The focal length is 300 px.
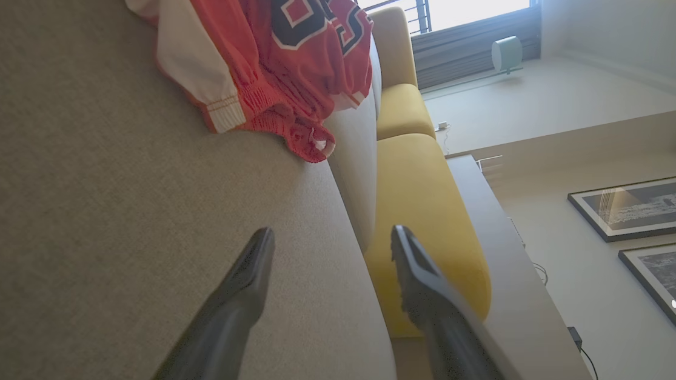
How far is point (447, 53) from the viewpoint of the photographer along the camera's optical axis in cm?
352.5

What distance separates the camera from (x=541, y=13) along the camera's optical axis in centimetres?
324.0

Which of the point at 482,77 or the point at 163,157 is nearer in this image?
the point at 163,157

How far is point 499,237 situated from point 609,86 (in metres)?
2.000

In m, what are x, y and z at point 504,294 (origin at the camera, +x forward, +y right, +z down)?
(1.058, 0.606, 0.380)

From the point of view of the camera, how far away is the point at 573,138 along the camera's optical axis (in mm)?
1923

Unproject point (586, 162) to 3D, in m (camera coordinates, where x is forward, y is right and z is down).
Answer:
(1.985, 1.666, -0.184)

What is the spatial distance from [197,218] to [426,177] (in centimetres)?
122.6

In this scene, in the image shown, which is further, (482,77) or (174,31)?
(482,77)

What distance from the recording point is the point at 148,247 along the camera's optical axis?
0.141m

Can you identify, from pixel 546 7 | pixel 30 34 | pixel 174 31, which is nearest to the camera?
pixel 30 34

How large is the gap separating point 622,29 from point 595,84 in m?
0.643

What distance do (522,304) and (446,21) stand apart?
352.0 cm

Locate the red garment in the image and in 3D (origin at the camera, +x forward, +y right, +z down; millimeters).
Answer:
(270, 46), at (222, -50, -106)

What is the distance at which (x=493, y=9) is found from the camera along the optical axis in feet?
11.292

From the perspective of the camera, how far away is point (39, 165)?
0.106 metres

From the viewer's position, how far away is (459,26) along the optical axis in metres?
3.413

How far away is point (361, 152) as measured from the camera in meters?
0.912
